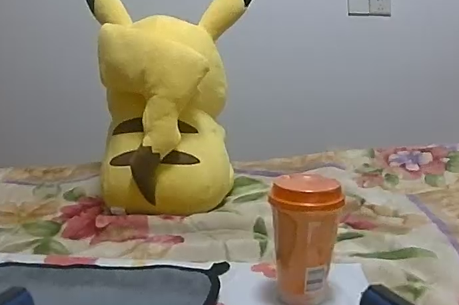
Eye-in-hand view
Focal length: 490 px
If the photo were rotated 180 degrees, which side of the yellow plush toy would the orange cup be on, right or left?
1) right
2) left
2
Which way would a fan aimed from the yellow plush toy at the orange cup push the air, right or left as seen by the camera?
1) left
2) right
2
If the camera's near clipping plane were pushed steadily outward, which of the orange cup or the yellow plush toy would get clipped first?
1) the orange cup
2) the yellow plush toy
1
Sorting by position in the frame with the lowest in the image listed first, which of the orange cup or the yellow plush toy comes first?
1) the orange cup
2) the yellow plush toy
1
